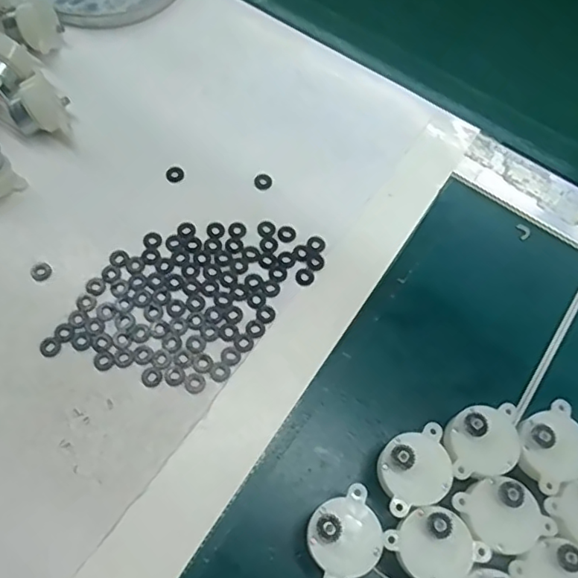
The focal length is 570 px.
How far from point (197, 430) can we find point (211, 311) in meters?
0.064

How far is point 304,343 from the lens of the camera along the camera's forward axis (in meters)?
0.306

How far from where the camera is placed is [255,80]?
0.374m

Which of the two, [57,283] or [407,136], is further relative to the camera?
[407,136]

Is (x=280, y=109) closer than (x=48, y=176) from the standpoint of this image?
No

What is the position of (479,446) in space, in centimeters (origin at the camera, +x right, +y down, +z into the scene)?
(8.8, 7.3, 27.0)

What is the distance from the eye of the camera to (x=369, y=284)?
12.83 inches

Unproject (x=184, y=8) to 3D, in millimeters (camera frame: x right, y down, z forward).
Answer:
(-73, -196, 392)

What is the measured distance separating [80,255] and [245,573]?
0.186 m

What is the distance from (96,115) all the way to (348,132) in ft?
0.531

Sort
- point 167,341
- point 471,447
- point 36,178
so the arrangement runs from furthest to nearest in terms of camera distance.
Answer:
point 36,178 > point 167,341 > point 471,447

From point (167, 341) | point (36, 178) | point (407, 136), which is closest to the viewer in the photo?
point (167, 341)

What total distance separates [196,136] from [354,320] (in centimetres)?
15.0

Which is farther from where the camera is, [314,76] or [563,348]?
[314,76]

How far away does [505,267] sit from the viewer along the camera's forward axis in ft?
1.118

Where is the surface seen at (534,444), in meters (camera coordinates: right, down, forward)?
(0.114, 0.072, 0.273)

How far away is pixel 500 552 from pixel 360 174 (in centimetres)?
21.6

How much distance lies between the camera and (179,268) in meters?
0.318

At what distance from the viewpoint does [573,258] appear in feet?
1.135

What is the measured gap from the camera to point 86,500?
0.264 meters

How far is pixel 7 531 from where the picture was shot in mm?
257

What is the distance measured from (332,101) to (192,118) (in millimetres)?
92

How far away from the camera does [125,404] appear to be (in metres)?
0.286
